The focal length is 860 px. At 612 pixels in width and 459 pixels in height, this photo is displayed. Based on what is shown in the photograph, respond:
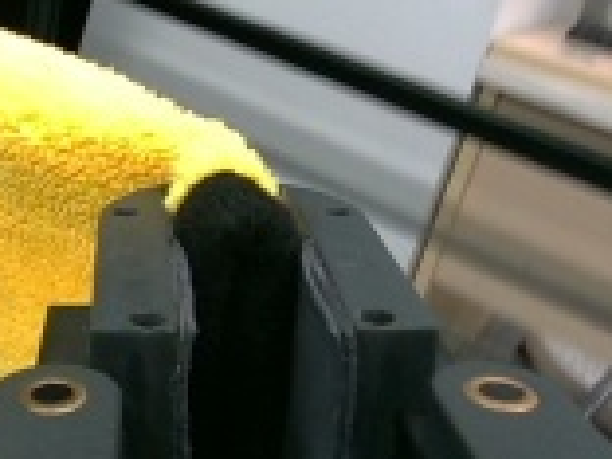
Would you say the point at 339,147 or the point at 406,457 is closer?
the point at 406,457

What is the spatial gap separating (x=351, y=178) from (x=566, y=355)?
630 millimetres

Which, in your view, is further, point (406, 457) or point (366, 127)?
point (366, 127)

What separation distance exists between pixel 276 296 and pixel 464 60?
1330mm

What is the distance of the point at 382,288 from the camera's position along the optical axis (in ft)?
0.281

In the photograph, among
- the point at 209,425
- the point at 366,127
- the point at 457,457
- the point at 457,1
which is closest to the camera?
the point at 457,457

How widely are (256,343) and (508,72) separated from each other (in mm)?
1307

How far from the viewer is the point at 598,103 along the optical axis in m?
1.280

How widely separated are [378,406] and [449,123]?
1024 millimetres

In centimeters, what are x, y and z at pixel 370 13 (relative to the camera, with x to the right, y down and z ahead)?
(10.2, -35.5, 143.3)

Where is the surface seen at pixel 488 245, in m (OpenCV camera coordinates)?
(0.291, 0.025, 1.481)

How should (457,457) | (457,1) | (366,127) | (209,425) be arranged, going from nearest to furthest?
(457,457)
(209,425)
(457,1)
(366,127)

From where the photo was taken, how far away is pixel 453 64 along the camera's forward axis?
54.50 inches

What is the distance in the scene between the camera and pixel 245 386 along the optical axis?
9.2 centimetres

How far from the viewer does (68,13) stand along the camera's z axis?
150.7 cm

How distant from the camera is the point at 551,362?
6.071 feet

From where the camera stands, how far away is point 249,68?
1594 mm

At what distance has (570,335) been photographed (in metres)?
1.442

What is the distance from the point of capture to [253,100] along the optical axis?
1608 mm

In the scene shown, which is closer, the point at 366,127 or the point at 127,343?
the point at 127,343

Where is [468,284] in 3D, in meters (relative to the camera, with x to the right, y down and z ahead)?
(0.266, 0.091, 1.516)

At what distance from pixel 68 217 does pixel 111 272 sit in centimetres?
3.6

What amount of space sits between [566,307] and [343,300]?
1.414m
